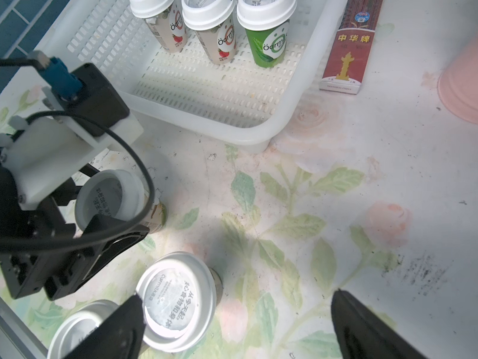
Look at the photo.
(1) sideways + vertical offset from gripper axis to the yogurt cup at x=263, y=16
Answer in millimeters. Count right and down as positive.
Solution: (32, -145)
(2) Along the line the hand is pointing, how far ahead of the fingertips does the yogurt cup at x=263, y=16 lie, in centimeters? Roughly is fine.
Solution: 22
